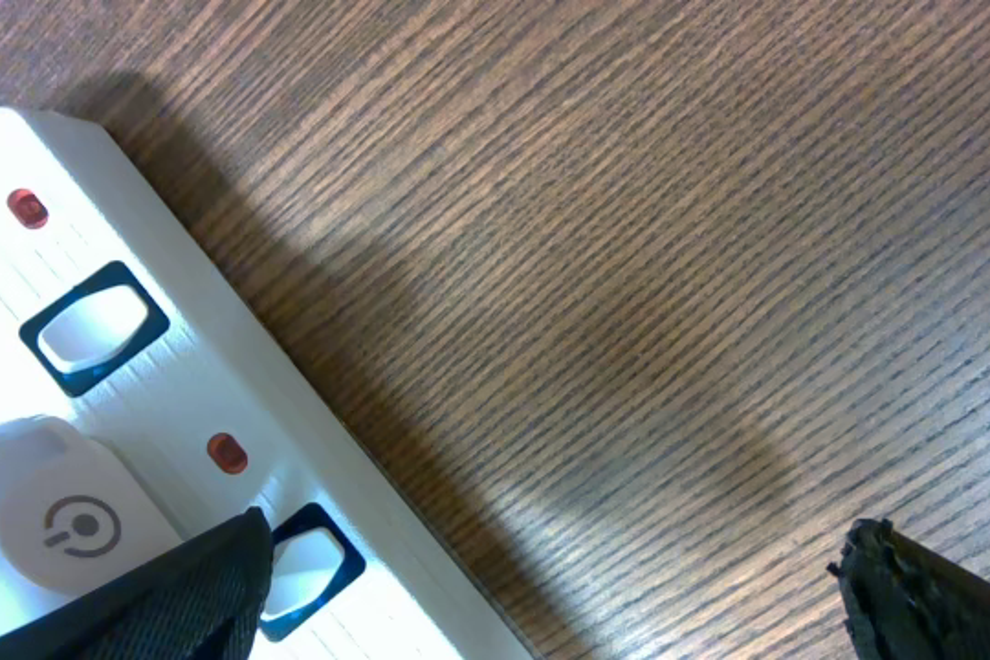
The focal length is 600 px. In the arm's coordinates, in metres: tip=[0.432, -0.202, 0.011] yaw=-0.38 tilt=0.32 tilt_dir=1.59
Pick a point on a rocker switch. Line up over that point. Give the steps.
Rocker switch: at (307, 561)
Spot straight below the gripper: (569, 495)
Gap right in the image ~ -0.043 m
Gap up in the image ~ -0.006 m
Image right, in the arm's axes = (cos(yaw), sin(yaw)) = (cos(-0.38), sin(-0.38)) = (0.929, -0.371)
Image up, in the arm's axes = (-sin(yaw), cos(yaw)) = (0.371, 0.929)
Move = gap right * image right + gap up * image up = -0.043 * (0.929, -0.371) + (-0.006) * (0.371, 0.929) = (-0.042, 0.010) m
Target = tip + move = (0.432, -0.202) + (-0.042, 0.010) = (0.390, -0.192) m
Length of the move = sqrt((-0.042)**2 + 0.010**2) = 0.043 m
Lined up before moving (within 0.02 m)? 0.043 >= 0.02, so no
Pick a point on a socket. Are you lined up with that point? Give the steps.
Socket: at (160, 396)
Spot straight below the gripper: (569, 495)
Gap right in the image ~ -0.068 m
Gap up in the image ~ 0.022 m
Image right, in the arm's axes = (cos(yaw), sin(yaw)) = (cos(-0.38), sin(-0.38)) = (0.929, -0.371)
Image up, in the arm's axes = (-sin(yaw), cos(yaw)) = (0.371, 0.929)
Move = gap right * image right + gap up * image up = -0.068 * (0.929, -0.371) + 0.022 * (0.371, 0.929) = (-0.055, 0.046) m
Target = tip + move = (0.432, -0.202) + (-0.055, 0.046) = (0.377, -0.156) m
Length of the move = sqrt((-0.055)**2 + 0.046**2) = 0.072 m
Lined up (within 0.02 m)? 0.072 >= 0.02, so no
